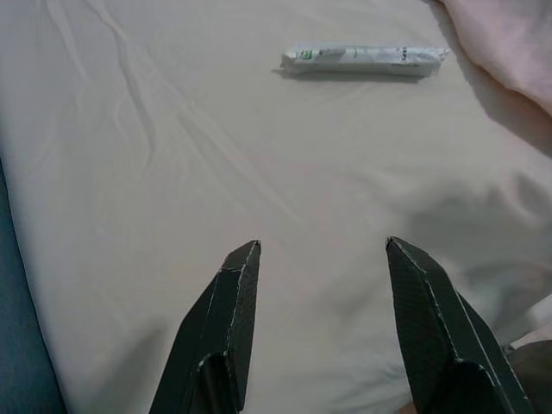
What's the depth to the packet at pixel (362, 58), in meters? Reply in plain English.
The packet at pixel (362, 58) sits 0.318 m from the camera.
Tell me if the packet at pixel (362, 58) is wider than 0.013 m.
yep
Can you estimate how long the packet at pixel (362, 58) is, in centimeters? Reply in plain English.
The span of the packet at pixel (362, 58) along its longest direction is 14.3 cm.
